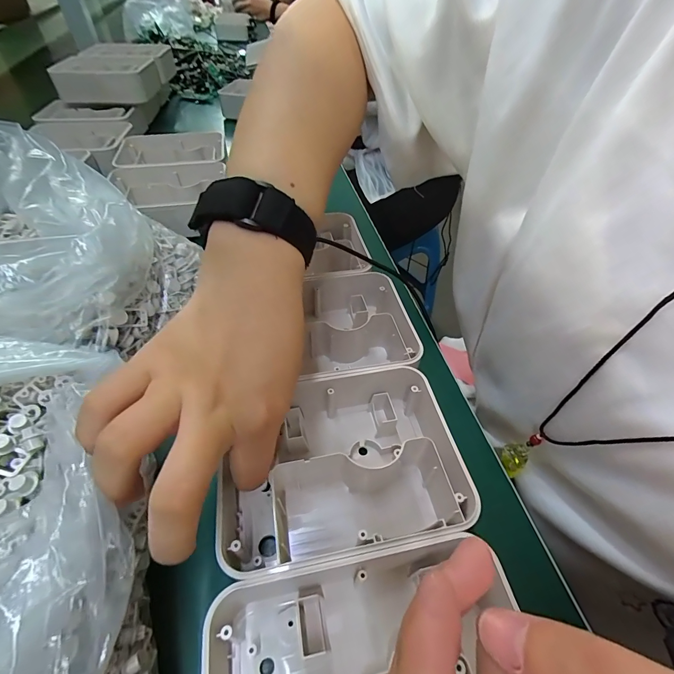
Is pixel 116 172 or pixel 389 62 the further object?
pixel 116 172

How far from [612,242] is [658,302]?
31mm

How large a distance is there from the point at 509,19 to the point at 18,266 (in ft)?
0.888

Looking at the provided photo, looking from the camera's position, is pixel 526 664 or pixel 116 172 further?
pixel 116 172

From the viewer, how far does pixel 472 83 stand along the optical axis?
0.691 ft

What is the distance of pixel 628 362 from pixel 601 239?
55mm

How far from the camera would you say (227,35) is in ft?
3.328

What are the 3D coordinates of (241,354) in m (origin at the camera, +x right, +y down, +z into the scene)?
(-0.043, 0.008, 0.161)

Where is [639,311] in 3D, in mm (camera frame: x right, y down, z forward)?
(126, -11, 150)

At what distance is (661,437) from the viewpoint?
5.76 inches

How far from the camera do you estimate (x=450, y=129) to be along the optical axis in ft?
0.779

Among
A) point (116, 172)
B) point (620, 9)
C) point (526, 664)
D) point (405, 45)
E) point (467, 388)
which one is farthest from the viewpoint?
point (116, 172)

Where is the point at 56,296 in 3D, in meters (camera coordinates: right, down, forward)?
(-0.152, -0.022, 0.195)

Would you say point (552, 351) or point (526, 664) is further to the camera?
point (552, 351)

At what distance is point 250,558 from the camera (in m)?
0.188

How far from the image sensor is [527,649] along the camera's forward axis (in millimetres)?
84

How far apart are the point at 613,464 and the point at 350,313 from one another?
0.676ft

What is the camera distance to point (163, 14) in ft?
2.912

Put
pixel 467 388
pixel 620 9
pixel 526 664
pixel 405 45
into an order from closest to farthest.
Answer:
pixel 526 664 → pixel 620 9 → pixel 405 45 → pixel 467 388

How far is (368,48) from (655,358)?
0.751 feet

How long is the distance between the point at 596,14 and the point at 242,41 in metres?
1.227

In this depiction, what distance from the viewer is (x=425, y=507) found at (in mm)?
208

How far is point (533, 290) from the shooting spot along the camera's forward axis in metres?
0.193
